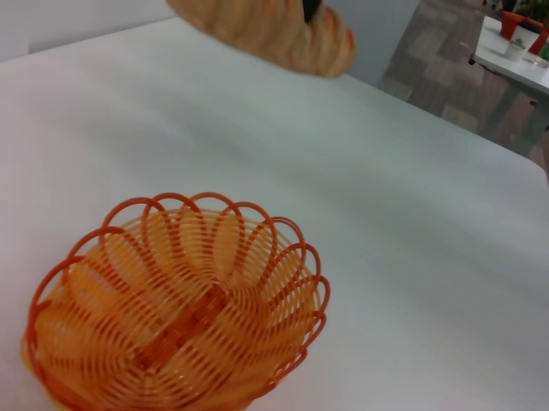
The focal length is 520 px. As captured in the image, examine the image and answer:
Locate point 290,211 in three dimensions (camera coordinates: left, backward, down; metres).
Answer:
(-0.018, -0.446, 0.003)

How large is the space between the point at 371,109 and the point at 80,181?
454mm

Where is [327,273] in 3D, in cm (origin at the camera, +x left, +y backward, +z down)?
(-4.4, -39.3, 4.9)

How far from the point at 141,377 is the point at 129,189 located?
6.90 inches

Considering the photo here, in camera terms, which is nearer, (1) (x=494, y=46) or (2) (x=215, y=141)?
(2) (x=215, y=141)

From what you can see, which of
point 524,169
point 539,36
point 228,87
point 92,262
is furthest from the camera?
point 539,36

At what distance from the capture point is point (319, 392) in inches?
11.90

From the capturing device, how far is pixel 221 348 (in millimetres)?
289

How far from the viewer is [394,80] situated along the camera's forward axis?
9.508ft

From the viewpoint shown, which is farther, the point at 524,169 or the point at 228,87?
the point at 524,169

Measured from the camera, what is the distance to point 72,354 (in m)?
0.252

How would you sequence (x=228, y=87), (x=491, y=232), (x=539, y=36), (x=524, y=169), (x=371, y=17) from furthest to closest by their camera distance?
(x=539, y=36) → (x=371, y=17) → (x=524, y=169) → (x=228, y=87) → (x=491, y=232)

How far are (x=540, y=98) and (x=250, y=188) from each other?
148.1cm

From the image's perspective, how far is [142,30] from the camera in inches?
26.82

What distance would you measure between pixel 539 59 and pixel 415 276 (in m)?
1.738

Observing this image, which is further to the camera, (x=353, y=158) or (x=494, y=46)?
(x=494, y=46)

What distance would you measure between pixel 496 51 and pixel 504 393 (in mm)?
1676

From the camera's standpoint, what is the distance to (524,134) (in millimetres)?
1668

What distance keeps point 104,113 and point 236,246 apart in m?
0.218

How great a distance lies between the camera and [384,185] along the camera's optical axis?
546 millimetres

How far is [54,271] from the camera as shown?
247 millimetres

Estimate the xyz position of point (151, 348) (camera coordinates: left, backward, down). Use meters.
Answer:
(0.061, -0.275, 0.074)

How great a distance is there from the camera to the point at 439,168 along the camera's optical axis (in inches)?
24.81
